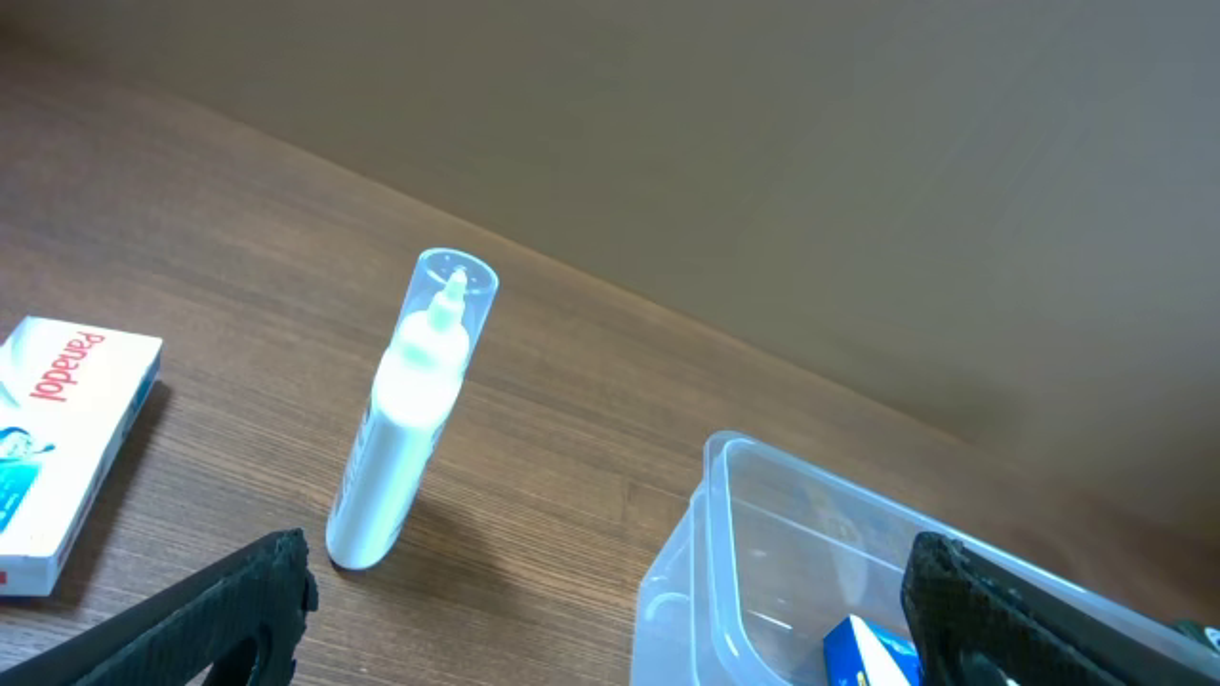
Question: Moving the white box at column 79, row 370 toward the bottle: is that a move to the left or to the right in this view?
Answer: right

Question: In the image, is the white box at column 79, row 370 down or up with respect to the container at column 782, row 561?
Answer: up

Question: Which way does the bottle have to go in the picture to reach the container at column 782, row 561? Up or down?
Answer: down

